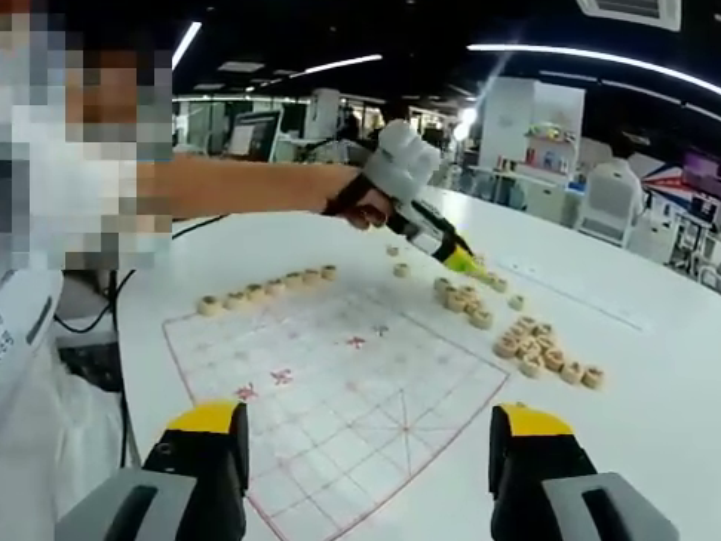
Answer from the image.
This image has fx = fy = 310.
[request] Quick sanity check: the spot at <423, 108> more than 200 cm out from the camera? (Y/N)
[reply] Y
